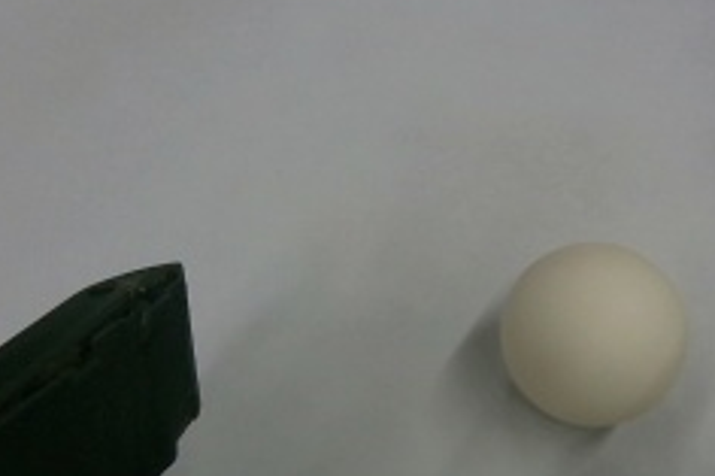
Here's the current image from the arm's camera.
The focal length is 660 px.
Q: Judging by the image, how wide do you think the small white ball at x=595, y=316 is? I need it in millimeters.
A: Looks like 37 mm.
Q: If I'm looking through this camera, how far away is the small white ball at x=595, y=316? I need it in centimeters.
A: 12.9 cm, roughly.
